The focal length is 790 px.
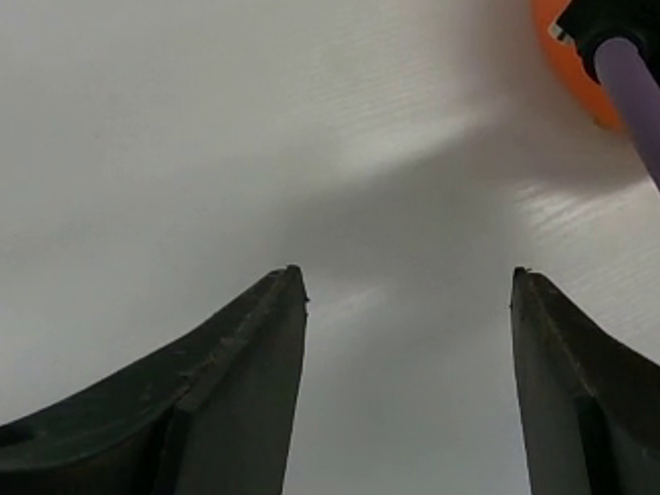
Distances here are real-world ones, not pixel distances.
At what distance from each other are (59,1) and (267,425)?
0.28m

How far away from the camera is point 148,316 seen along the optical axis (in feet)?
1.13

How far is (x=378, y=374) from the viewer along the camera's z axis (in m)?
0.35

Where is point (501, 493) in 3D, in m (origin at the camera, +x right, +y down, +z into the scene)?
(0.077, 0.110, 0.355)

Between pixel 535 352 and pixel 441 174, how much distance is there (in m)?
0.26

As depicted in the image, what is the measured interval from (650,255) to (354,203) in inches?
5.88

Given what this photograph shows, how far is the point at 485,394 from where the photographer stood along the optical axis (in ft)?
1.18

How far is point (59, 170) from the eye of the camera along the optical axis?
346mm

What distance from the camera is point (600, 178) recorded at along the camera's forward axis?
14.76 inches

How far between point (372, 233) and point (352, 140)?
0.04 m

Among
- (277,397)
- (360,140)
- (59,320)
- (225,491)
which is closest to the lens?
(225,491)

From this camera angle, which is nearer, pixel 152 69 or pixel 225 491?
pixel 225 491

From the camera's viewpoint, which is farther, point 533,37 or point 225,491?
point 533,37

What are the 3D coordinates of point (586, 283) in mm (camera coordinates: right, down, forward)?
(123, 18, 369)

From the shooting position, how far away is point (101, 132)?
349 mm

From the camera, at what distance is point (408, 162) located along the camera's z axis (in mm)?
364

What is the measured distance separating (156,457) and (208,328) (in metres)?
0.04

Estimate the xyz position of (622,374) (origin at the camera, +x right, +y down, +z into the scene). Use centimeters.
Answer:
(3.4, 1.5, 8.9)

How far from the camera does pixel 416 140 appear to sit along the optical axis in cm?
36.5

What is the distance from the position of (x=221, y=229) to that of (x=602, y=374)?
27.4 centimetres

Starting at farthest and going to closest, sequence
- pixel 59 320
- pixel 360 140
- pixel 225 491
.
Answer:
pixel 360 140, pixel 59 320, pixel 225 491

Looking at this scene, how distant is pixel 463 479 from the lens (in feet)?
1.16

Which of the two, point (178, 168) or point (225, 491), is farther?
point (178, 168)
